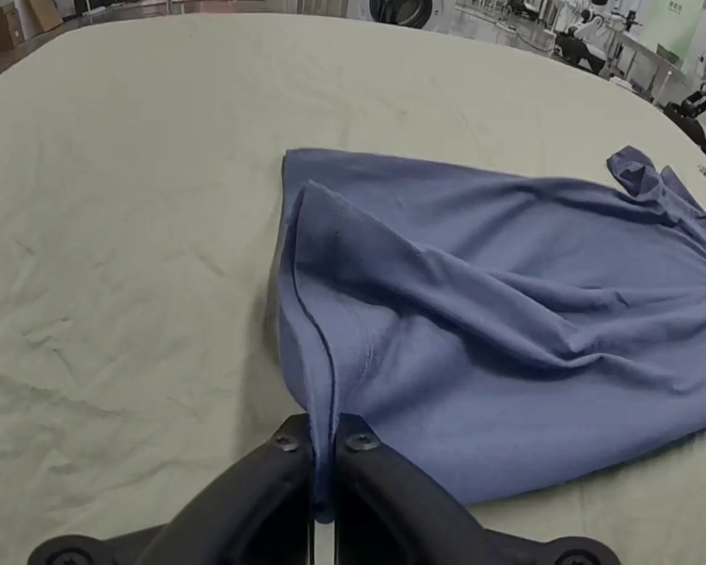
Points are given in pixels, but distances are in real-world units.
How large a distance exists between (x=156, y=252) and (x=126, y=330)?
0.219 feet

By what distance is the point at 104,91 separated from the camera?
0.39 meters

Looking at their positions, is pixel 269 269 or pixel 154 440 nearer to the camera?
pixel 154 440

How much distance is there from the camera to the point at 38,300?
19.4cm

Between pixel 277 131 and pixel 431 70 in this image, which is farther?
pixel 431 70

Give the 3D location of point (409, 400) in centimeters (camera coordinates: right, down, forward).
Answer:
(2.4, 5.0, 14.6)

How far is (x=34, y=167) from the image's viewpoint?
0.28 metres

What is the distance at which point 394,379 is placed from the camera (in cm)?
14.5

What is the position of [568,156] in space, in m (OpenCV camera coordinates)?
(0.311, -0.174, 0.431)

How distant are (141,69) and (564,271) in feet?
2.11

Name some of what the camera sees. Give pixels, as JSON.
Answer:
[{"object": "shirt", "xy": [538, 302]}]

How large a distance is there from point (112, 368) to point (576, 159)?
578mm

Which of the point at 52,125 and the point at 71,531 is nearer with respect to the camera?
the point at 71,531

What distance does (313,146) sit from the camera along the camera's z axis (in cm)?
34.2

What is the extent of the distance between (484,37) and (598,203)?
4.52 metres

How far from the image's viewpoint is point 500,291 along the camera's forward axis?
0.18 m

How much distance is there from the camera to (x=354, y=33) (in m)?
0.66

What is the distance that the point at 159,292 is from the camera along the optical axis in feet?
0.72
